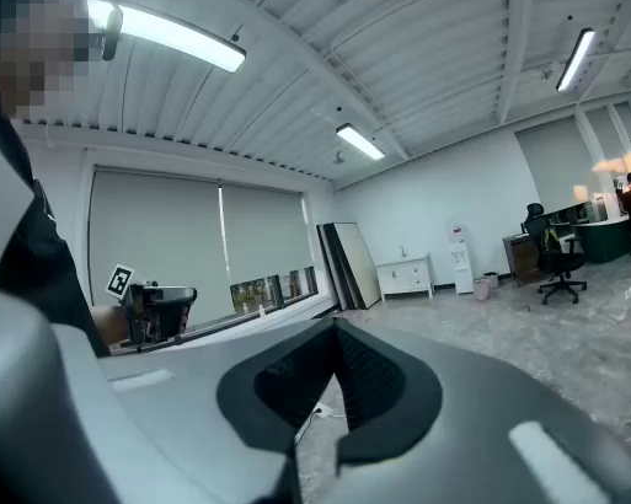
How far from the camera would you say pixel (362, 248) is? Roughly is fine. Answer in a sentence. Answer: The camera is separated from pixel (362, 248) by 408 cm.
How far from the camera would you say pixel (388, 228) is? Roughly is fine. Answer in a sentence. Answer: The camera is separated from pixel (388, 228) by 383 cm.
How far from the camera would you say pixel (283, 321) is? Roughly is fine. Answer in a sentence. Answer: The camera is separated from pixel (283, 321) by 292 cm.
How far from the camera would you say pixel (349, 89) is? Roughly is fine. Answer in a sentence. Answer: The camera is separated from pixel (349, 89) by 145 cm.
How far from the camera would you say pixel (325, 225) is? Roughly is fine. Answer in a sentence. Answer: The camera is separated from pixel (325, 225) by 383 cm.
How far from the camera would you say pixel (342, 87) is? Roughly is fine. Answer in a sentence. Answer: The camera is separated from pixel (342, 87) by 137 cm.
